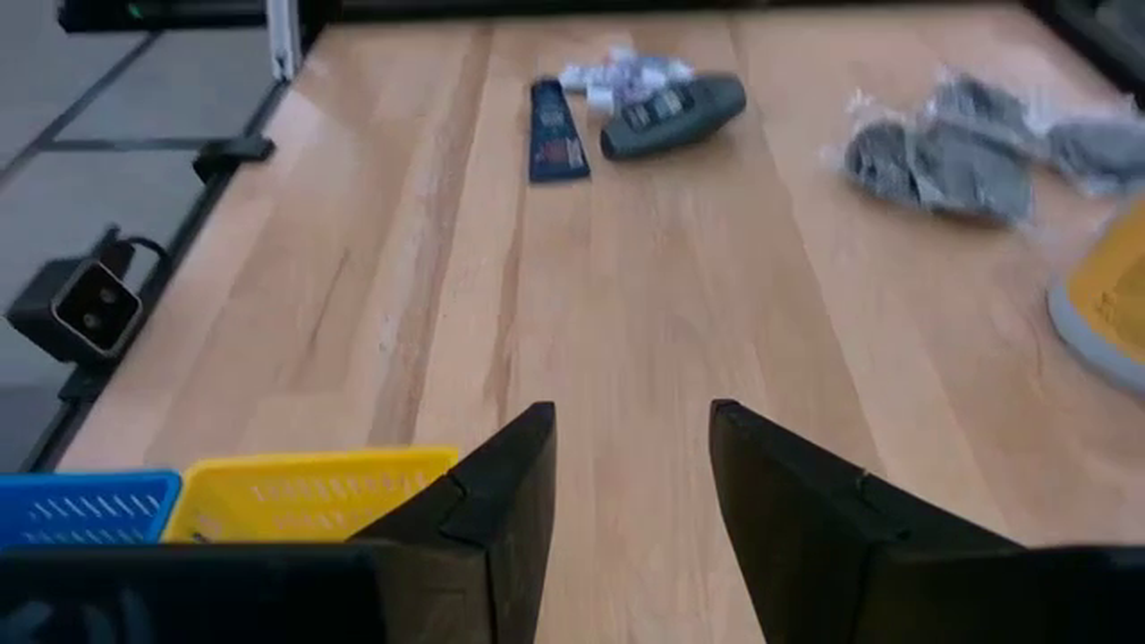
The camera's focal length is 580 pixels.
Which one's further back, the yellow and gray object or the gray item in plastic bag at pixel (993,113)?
gray item in plastic bag
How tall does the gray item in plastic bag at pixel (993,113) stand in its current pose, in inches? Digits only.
1.1
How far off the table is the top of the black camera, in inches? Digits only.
2.0
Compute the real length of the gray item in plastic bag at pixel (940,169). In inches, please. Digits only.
4.9
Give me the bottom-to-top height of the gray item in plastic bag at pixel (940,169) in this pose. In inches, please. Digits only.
1.3
